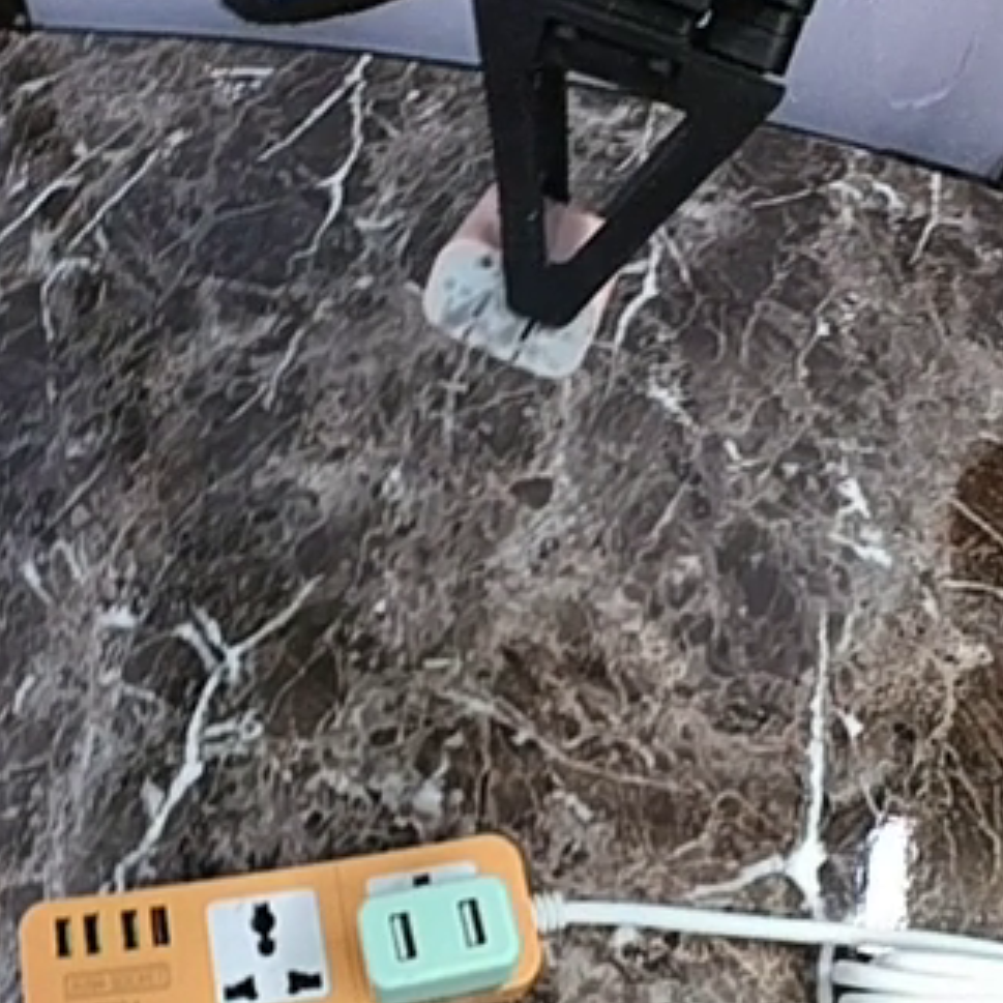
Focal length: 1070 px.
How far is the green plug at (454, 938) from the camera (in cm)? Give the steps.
Real size ≈ 4.0 cm
Edges: (366, 957), (518, 926)
Size in pixels = √((518 - 366)² + (957 - 926)²) = 155 px
Depth = focal length · real size / size in pixels = 1070 · 4.0 / 155 = 27.6 cm
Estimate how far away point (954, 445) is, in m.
0.432
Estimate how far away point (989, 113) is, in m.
0.566
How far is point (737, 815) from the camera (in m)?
0.352
